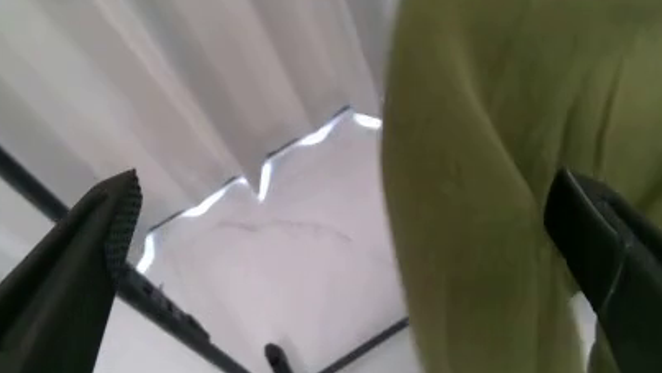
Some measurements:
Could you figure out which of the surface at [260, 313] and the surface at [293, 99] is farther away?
That's the surface at [293, 99].

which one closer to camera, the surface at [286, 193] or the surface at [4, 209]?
It looks like the surface at [4, 209] is nearer.

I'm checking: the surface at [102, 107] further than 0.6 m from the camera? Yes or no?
Yes.

